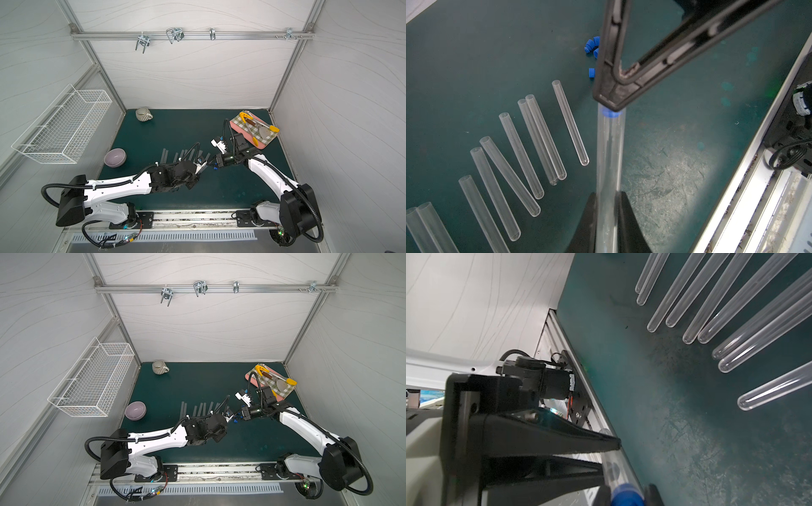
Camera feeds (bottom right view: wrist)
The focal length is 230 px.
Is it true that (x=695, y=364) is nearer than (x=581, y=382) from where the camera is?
Yes

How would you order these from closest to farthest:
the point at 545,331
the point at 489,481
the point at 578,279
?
the point at 489,481 → the point at 578,279 → the point at 545,331

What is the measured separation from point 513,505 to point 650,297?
11.90 inches

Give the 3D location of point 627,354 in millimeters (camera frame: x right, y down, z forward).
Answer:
(32, -39, 380)

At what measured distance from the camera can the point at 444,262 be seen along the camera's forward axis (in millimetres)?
573

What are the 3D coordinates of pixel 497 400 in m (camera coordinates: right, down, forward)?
(-0.069, 0.012, 0.150)

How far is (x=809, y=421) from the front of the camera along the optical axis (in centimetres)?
17.7

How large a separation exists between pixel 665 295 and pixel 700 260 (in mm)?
62

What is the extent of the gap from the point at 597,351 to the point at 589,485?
0.332 metres

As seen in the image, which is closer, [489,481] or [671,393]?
[489,481]

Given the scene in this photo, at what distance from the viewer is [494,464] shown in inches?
5.51

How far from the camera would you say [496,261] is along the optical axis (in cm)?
60.7

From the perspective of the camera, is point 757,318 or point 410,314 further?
point 410,314

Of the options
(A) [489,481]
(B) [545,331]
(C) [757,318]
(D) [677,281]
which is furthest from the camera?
(B) [545,331]

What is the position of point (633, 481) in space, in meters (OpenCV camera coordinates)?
(0.037, 0.133, 0.333)

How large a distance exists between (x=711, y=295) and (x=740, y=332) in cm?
5.8

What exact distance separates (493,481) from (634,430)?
0.232m

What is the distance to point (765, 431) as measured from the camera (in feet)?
0.661

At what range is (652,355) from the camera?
0.330 meters

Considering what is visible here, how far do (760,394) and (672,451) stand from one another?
0.120m

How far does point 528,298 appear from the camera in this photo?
0.680 m

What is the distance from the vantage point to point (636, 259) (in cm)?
38.9

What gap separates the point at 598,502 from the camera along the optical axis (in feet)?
0.284
